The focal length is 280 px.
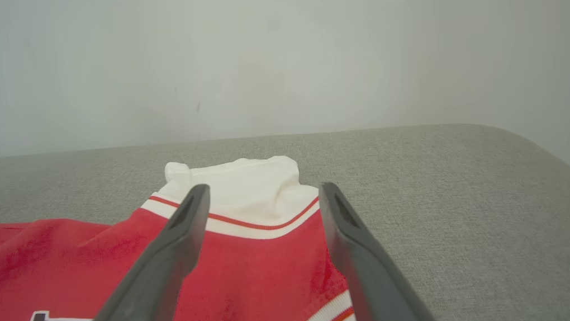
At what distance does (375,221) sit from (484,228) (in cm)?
8.0

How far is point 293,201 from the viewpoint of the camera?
0.211 metres

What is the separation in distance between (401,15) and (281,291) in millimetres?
456

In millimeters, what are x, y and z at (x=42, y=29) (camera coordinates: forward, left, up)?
(438, 399, 217)

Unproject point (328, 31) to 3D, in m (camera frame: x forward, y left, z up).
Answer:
(0.453, -0.069, 0.204)

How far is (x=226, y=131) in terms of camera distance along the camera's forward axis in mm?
524

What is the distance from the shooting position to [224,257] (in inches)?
7.03

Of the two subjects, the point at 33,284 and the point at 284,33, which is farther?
the point at 284,33

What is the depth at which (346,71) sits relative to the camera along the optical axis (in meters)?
0.480

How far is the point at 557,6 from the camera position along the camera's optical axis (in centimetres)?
43.7

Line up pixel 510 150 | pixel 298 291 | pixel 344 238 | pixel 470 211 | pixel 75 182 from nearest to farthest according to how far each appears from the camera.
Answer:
pixel 344 238
pixel 298 291
pixel 470 211
pixel 75 182
pixel 510 150

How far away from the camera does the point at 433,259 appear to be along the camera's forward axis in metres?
0.179

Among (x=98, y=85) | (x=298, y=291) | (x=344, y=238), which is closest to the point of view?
(x=344, y=238)

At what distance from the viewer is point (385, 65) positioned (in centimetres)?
47.7

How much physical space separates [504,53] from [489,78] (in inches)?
1.64

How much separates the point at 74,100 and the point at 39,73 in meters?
0.069

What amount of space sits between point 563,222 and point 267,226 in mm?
231

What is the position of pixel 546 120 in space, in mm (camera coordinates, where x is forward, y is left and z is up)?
(521, -494, 76)

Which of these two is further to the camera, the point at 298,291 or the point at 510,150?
the point at 510,150

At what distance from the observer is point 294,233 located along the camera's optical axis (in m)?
0.190

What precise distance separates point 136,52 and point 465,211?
51.0cm

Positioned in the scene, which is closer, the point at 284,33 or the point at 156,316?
the point at 156,316

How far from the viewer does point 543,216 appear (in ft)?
0.705
